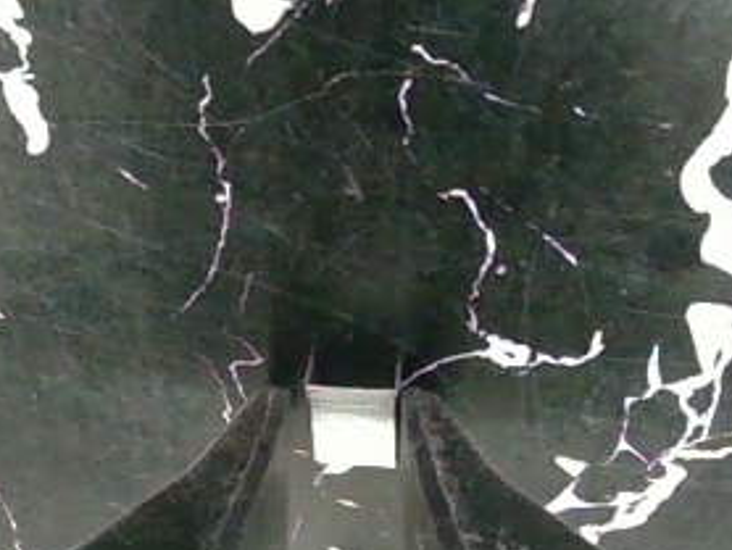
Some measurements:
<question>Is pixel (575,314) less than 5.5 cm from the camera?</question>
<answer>no</answer>
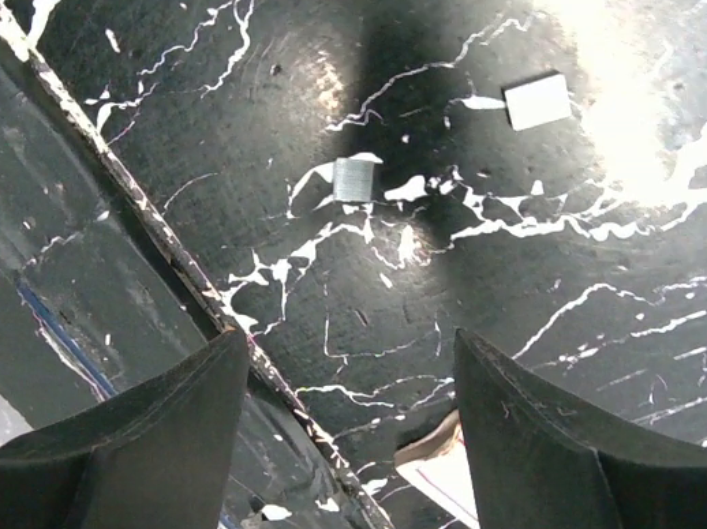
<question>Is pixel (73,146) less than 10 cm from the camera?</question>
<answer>no</answer>
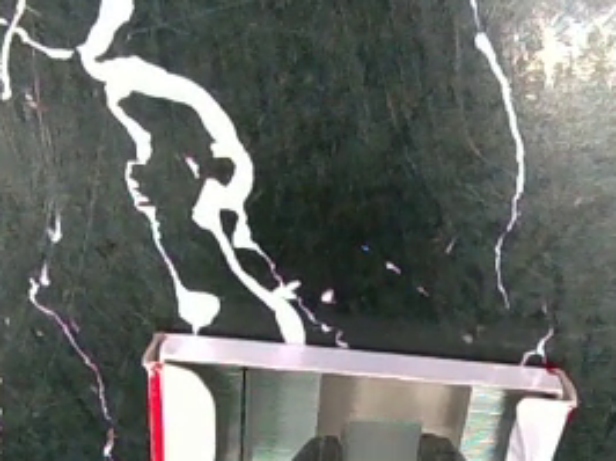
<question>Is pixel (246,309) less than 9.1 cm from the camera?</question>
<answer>no</answer>
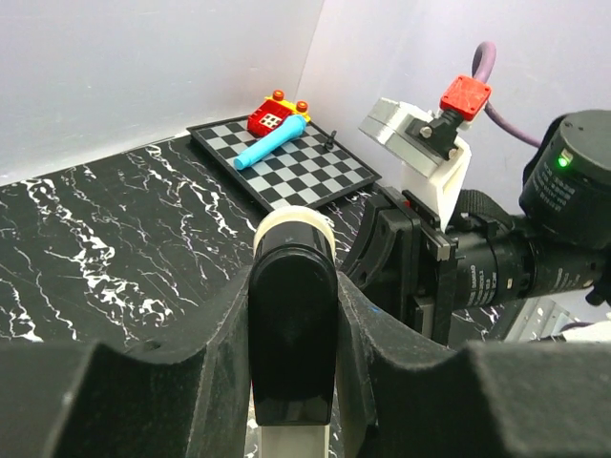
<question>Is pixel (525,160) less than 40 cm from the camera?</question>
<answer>no</answer>
